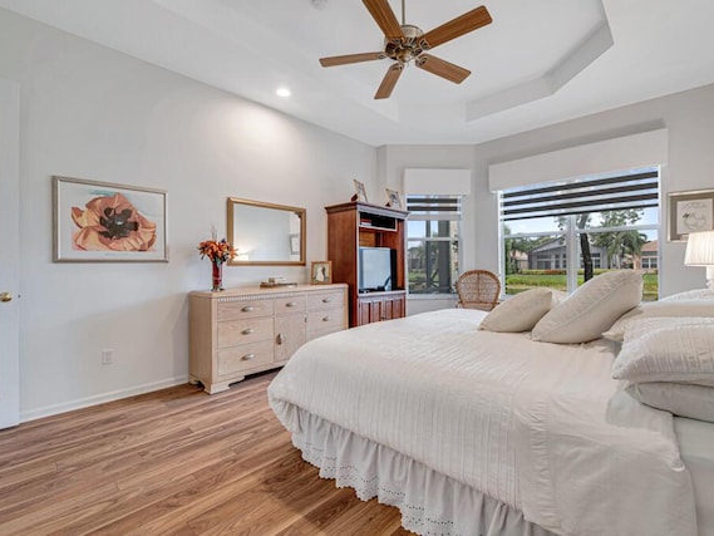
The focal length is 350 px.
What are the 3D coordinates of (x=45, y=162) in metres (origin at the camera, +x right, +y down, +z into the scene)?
(-2.26, -0.77, 2.56)

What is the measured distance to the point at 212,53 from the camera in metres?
2.92

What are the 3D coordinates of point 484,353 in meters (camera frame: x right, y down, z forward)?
(0.58, 0.38, 1.56)

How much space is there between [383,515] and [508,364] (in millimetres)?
840

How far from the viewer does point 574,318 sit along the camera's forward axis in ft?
5.60

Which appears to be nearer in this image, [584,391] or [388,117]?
[584,391]

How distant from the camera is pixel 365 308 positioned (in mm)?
4261

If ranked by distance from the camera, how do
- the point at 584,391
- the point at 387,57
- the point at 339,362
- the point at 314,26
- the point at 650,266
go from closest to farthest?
the point at 584,391 < the point at 339,362 < the point at 387,57 < the point at 314,26 < the point at 650,266

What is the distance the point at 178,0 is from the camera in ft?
8.14

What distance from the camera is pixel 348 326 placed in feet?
13.7

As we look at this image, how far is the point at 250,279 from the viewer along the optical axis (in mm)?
3728

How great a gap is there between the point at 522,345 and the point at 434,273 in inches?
139

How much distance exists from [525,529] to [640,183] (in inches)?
164

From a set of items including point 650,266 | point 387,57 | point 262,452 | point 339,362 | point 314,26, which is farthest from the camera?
point 650,266

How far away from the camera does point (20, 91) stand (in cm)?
247

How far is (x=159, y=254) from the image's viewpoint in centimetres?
309

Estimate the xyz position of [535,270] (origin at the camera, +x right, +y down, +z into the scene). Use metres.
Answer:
(2.39, 0.03, 4.66)

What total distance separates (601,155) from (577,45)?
1320 millimetres

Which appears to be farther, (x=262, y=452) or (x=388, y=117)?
(x=388, y=117)

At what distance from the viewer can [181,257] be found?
10.6ft

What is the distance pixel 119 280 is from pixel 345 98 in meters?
2.78

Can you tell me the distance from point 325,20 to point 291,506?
11.1 feet

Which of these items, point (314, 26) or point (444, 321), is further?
point (314, 26)
